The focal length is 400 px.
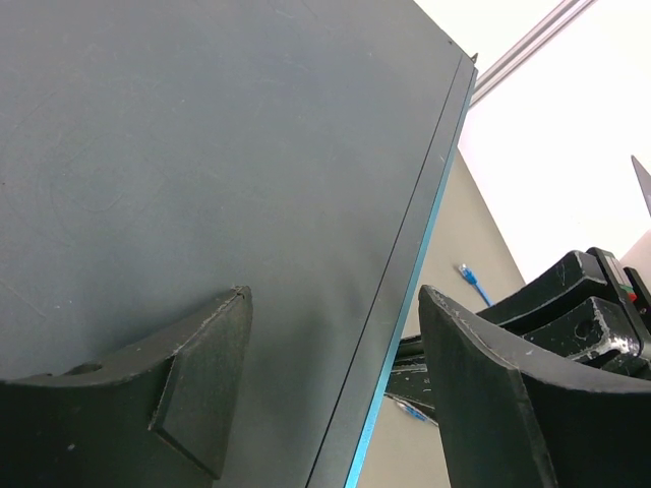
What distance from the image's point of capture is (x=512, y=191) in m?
0.84

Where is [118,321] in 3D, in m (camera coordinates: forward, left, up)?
(0.128, 0.069, -0.025)

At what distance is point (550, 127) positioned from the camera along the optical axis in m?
0.76

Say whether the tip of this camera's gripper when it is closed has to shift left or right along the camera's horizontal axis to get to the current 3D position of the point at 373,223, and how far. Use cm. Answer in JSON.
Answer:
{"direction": "right", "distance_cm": 2.1}

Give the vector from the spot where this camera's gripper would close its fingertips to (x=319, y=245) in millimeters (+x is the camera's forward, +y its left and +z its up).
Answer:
(33, 6, 19)

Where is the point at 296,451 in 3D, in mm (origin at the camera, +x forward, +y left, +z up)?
(145, 13, -76)

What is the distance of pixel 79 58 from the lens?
151 mm

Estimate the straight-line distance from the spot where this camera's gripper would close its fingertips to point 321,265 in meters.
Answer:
0.03

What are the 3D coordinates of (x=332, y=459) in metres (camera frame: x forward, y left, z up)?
(0.151, -0.001, -0.082)

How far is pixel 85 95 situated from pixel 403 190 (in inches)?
6.18

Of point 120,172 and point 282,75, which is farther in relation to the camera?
point 282,75

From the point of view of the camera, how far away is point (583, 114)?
71.3 cm

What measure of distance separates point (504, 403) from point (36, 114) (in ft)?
0.54

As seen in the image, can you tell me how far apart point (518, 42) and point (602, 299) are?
2.566 feet

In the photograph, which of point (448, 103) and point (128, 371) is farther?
point (448, 103)

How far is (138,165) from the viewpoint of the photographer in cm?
15.0

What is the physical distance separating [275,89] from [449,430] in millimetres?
169

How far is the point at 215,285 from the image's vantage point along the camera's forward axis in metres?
0.15

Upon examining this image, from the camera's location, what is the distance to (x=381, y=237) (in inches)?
8.06

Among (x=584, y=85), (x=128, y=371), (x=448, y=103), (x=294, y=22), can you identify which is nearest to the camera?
(x=128, y=371)

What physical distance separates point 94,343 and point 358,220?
0.409ft

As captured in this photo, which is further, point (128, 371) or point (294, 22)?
point (294, 22)

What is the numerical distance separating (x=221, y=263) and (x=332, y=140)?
0.09m

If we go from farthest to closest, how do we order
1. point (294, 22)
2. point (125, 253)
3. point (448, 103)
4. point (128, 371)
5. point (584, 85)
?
1. point (584, 85)
2. point (448, 103)
3. point (294, 22)
4. point (125, 253)
5. point (128, 371)

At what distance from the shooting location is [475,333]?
0.315 feet

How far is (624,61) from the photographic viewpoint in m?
0.66

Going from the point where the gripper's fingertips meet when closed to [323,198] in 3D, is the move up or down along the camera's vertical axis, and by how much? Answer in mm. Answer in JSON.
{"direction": "up", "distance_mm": 41}
